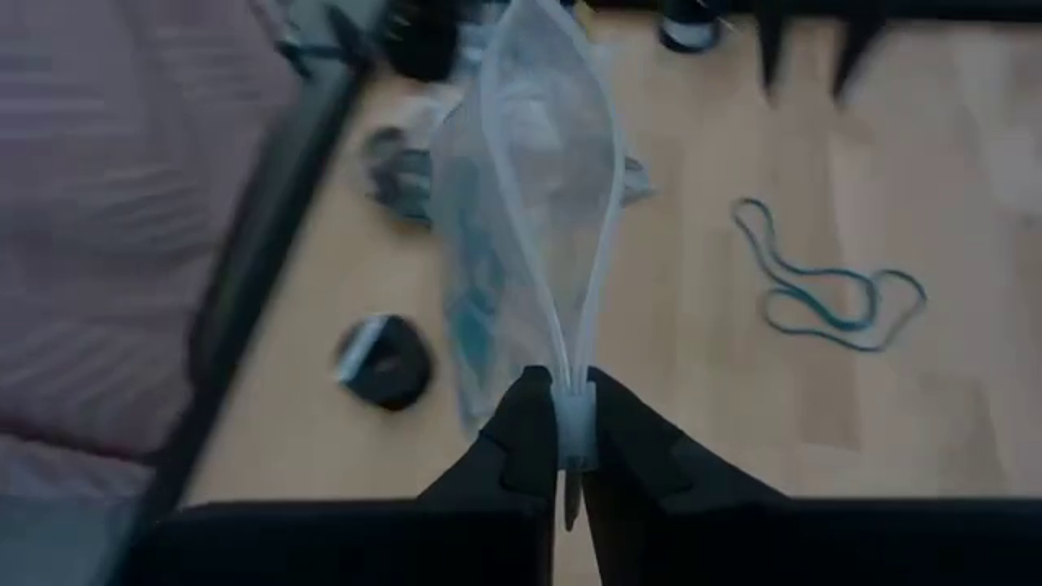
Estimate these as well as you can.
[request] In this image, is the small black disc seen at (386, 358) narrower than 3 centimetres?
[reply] no
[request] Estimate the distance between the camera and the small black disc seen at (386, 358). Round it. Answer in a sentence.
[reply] From the viewpoint of this photo, the small black disc seen at (386, 358) is 39 centimetres away.
